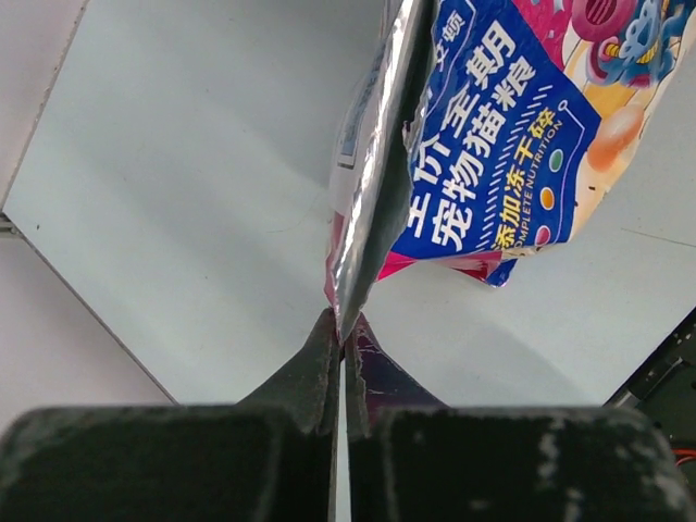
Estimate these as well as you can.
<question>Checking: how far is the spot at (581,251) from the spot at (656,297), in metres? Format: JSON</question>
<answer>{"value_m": 0.062}</answer>
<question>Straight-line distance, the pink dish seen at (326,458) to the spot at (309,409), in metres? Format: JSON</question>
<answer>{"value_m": null}</answer>
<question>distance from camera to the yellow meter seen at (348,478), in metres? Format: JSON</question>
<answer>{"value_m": null}</answer>
